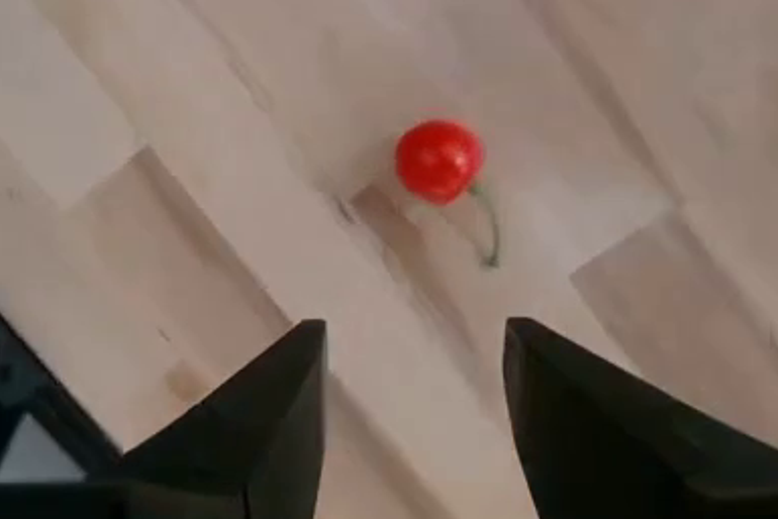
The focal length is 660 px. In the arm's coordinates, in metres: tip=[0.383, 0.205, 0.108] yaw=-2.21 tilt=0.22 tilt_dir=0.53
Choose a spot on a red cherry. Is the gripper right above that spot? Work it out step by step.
Red cherry: pixel (439, 158)
Where the gripper would land: (464, 201)
Gap right in the picture ~ -0.007 m
Gap up in the picture ~ 0.017 m
Picture right, in the arm's axes = (cos(yaw), sin(yaw)) = (cos(-2.21), sin(-2.21)) = (-0.597, -0.803)
Picture up, in the arm's axes = (-sin(yaw), cos(yaw)) = (0.803, -0.597)
Move = gap right * picture right + gap up * picture up = -0.007 * (-0.597, -0.803) + 0.017 * (0.803, -0.597) = (0.018, -0.005) m
Goal = tip + move = (0.383, 0.205) + (0.018, -0.005) = (0.401, 0.200) m
Length of the move = sqrt(0.018**2 + (-0.005)**2) = 0.019 m
Lined up (within 0.02 m)? 0.019 < 0.02, so yes
